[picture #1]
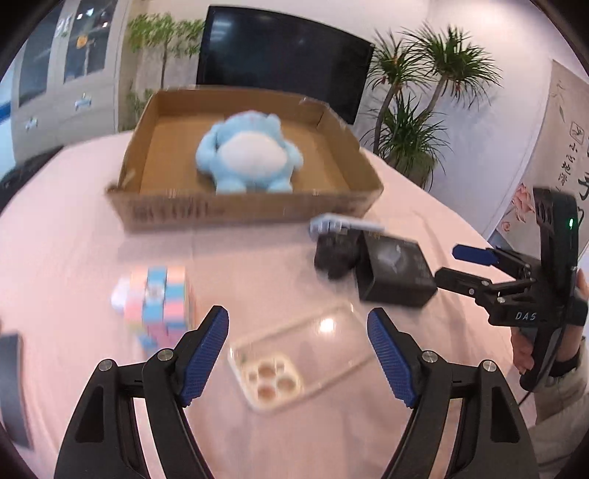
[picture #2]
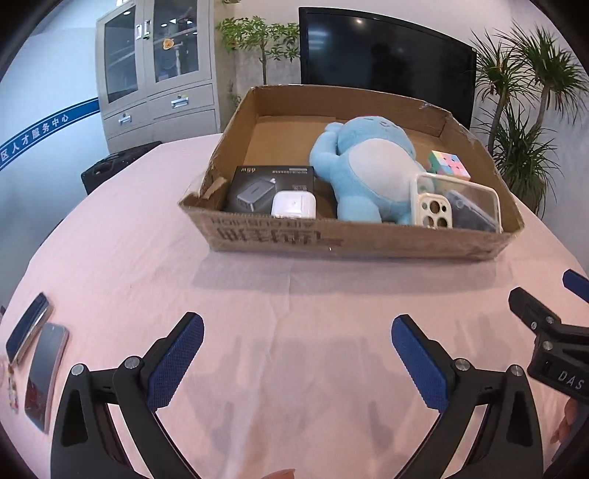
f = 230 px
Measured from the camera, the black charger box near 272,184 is 229 mm away.
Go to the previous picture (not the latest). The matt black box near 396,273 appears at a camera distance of 259 mm.
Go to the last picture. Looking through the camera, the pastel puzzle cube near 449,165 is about 257 mm away.
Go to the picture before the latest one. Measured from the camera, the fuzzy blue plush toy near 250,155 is 302 mm away.
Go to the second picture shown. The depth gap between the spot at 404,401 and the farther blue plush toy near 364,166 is 91 mm.
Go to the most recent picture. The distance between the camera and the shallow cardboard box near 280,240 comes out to 216 mm.
